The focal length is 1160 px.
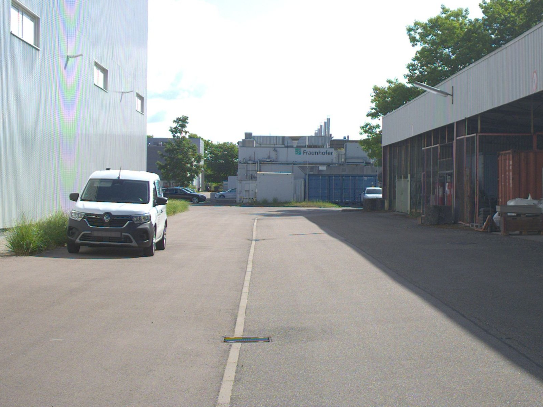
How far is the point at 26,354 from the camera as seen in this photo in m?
10.4

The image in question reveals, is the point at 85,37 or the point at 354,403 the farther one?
the point at 85,37

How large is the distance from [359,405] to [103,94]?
40974 millimetres

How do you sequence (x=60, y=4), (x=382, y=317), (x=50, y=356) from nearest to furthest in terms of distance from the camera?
1. (x=50, y=356)
2. (x=382, y=317)
3. (x=60, y=4)

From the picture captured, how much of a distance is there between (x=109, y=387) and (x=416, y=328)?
4517 millimetres

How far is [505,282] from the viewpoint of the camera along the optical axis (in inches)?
710

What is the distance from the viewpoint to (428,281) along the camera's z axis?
1844 centimetres

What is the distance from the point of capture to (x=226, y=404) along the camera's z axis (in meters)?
8.54

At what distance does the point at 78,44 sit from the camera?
41919mm

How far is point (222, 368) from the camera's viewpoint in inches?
405

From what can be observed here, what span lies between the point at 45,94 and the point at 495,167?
70.4 ft

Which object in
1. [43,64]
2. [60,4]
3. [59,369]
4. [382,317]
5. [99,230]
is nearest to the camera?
[59,369]

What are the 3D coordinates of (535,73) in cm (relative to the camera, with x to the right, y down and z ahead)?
(724, -354, 3190)

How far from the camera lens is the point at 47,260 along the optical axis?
21.7 metres

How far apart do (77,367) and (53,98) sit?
28236mm

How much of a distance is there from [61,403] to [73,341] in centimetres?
336

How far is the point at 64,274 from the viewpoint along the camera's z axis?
18918 mm

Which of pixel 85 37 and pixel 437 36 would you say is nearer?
pixel 85 37

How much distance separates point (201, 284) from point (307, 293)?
210 cm

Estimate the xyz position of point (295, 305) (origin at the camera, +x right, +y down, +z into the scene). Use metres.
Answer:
(0.32, 1.34, 15.46)

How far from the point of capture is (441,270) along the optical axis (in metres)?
20.6

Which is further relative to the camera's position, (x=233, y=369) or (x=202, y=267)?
(x=202, y=267)

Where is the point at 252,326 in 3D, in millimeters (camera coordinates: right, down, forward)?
(-219, 1401, 13330)
